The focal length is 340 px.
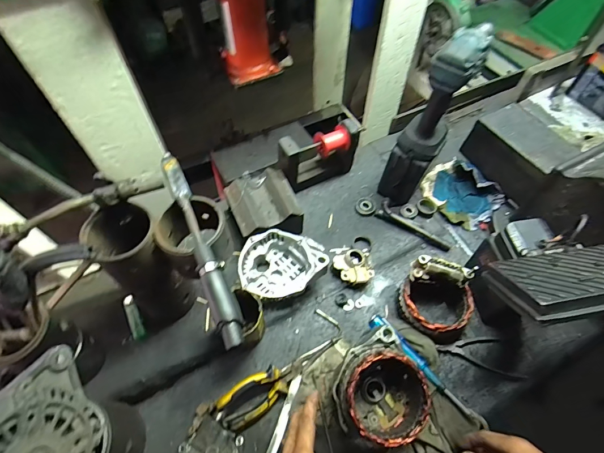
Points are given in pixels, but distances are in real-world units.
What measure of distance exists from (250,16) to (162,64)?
6.895 ft

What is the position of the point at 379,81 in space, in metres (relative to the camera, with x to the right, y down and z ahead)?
(0.201, -0.376, 0.883)

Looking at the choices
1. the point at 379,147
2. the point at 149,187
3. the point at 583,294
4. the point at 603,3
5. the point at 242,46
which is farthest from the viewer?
the point at 603,3

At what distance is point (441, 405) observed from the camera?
515mm

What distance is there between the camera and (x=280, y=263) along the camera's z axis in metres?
0.653

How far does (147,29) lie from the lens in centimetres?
229.8

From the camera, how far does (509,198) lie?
0.687m

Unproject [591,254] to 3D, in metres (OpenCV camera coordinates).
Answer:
(0.364, 0.035, 0.429)

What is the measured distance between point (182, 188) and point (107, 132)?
1.002 feet

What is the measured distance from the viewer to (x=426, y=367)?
53.1 centimetres

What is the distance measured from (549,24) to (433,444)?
1358 mm

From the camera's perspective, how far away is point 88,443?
0.377 meters

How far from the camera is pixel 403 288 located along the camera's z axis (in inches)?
22.97

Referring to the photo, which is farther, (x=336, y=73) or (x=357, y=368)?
(x=336, y=73)

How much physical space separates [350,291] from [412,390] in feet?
0.632

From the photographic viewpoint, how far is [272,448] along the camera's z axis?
1.622 ft

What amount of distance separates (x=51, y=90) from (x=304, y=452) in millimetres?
631

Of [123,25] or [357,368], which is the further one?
[123,25]

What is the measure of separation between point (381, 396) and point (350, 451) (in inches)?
3.50

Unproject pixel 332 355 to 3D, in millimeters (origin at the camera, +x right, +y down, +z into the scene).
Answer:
(52, 216, 574)

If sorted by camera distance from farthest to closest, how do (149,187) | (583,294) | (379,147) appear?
(379,147) → (149,187) → (583,294)

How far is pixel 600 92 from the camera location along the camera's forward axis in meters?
0.839

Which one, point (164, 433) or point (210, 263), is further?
point (164, 433)
